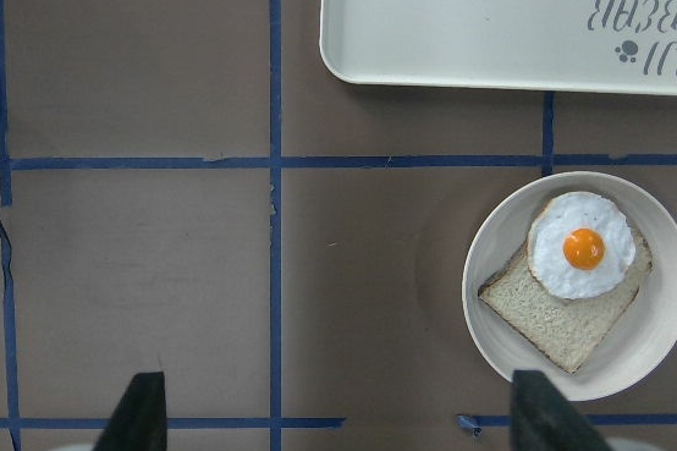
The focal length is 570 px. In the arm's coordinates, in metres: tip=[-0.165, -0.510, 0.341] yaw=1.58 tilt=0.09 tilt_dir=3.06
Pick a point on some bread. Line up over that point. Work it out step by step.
Bread: at (567, 328)
Where the gripper would land: (303, 237)
Offset right in the image ≈ 0.228 m
Offset up in the image ≈ -0.082 m
Image right, in the arm's axes = (cos(yaw), sin(yaw)) = (cos(1.58), sin(1.58)) = (-0.009, 1.000)
Image up, in the arm's axes = (-sin(yaw), cos(yaw)) = (-1.000, -0.009)
Move = offset right × image right + offset up × image up = 0.228 × (-0.009, 1.000) + (-0.082) × (-1.000, -0.009) = (0.080, 0.229) m
Goal = tip + move = (-0.165, -0.510) + (0.080, 0.229) = (-0.085, -0.281) m
Distance to move = √(0.080² + 0.229²) = 0.243 m
Lined up before moving (within 0.02 m)? 0.243 ≥ 0.02, so no
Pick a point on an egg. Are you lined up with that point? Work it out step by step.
Egg: at (581, 241)
Where the gripper would land: (303, 237)
Offset right in the image ≈ 0.233 m
Offset up in the image ≈ -0.004 m
Image right, in the arm's axes = (cos(yaw), sin(yaw)) = (cos(1.58), sin(1.58)) = (-0.009, 1.000)
Image up, in the arm's axes = (-sin(yaw), cos(yaw)) = (-1.000, -0.009)
Move = offset right × image right + offset up × image up = 0.233 × (-0.009, 1.000) + (-0.004) × (-1.000, -0.009) = (0.002, 0.233) m
Goal = tip + move = (-0.165, -0.510) + (0.002, 0.233) = (-0.163, -0.277) m
Distance to move = √(0.002² + 0.233²) = 0.233 m
Lined up (within 0.02 m)? 0.233 ≥ 0.02, so no
